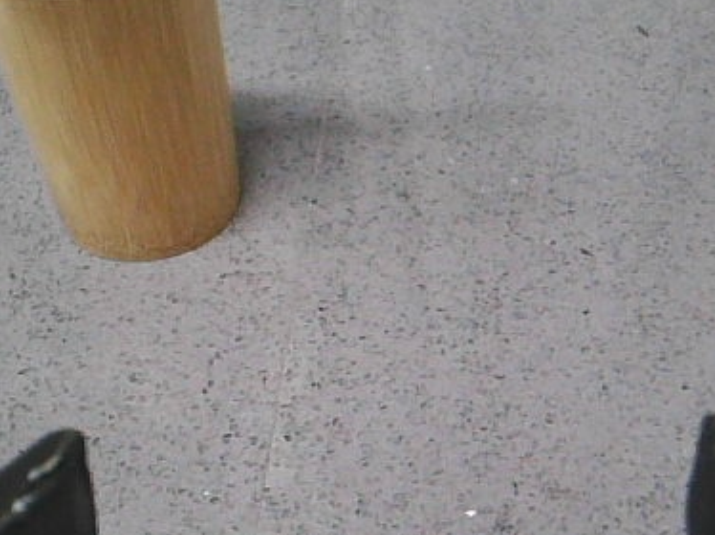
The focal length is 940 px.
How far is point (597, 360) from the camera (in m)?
0.36
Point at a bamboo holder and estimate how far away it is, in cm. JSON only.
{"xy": [104, 42], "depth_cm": 31.3}
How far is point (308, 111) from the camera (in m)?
0.47
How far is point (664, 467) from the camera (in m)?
0.33
